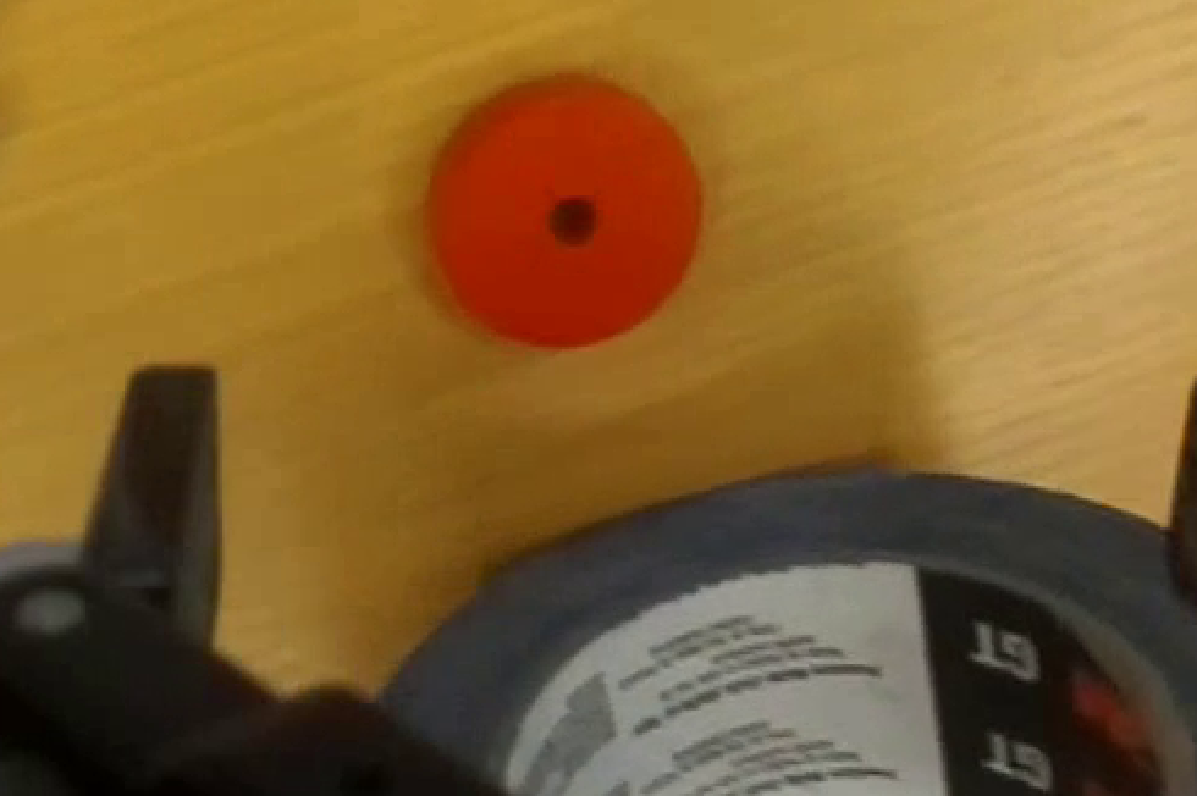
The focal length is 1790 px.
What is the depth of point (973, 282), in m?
0.261
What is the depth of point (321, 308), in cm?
25.1
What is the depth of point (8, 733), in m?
0.108
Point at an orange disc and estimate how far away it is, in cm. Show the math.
Pixel: (560, 203)
Opposite edges: (443, 272), (686, 151)
Span in pixels = √((686 − 443)² + (272 − 151)²) = 271 px
True span ≈ 3.6 cm
Distance from the camera = focal length × true span / span in pixels = 1790 × 3.6 / 271 = 23.8 cm
